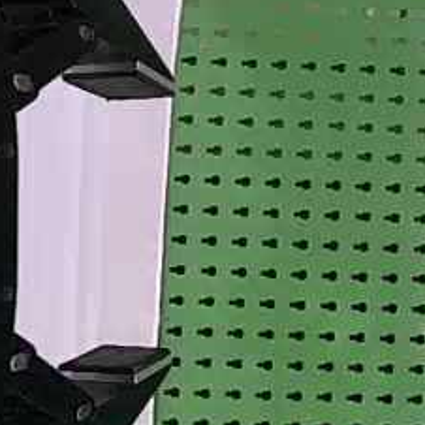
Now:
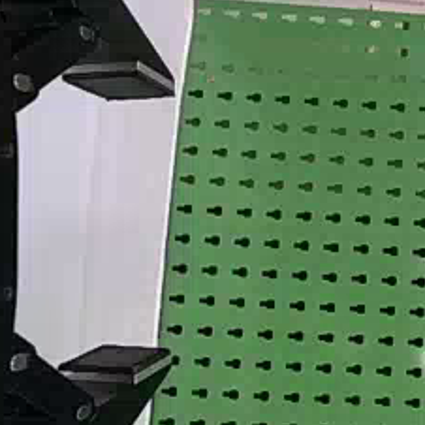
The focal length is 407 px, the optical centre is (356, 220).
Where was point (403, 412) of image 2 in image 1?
[406, 379]
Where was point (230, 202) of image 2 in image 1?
[228, 171]
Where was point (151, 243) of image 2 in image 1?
[149, 214]
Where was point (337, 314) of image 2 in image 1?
[339, 283]
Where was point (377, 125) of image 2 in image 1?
[376, 89]
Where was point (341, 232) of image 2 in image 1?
[341, 200]
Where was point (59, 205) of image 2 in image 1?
[53, 175]
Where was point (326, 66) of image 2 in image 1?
[323, 29]
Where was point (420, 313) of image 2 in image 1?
[422, 280]
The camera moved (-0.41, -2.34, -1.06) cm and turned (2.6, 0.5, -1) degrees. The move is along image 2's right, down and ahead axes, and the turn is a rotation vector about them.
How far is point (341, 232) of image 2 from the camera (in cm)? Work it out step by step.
In image 1: (341, 200)
Lens distortion: small
Without the rotation = (341, 200) rotated by (-2.6, -0.5, 1) degrees = (338, 218)
Parallax in y = 218 - 232 = -14 px
Pixels from centre = 218 - 220 = -2 px
Depth = (focal length * move down - pixels from centre * move ahead) / parallax = (407 * (-2.34) - (-2) * (-1.06)) / (-14) = (-952.38 - 2.12) / (-14) = -954.5 / (-14) = 68.2 cm
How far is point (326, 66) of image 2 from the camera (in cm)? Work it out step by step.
In image 1: (323, 29)
Lens distortion: small
Without the rotation = (323, 29) rotated by (-2.6, -0.5, 1) degrees = (323, 50)
Parallax in y = 50 - 66 = -16 px
Pixels from centre = 50 - 220 = -170 px
Depth = (focal length * move down - pixels from centre * move ahead) / parallax = (407 * (-2.34) - (-170) * (-1.06)) / (-16) = (-952.38 - 180.2) / (-16) = -1132.58 / (-16) = 70.8 cm
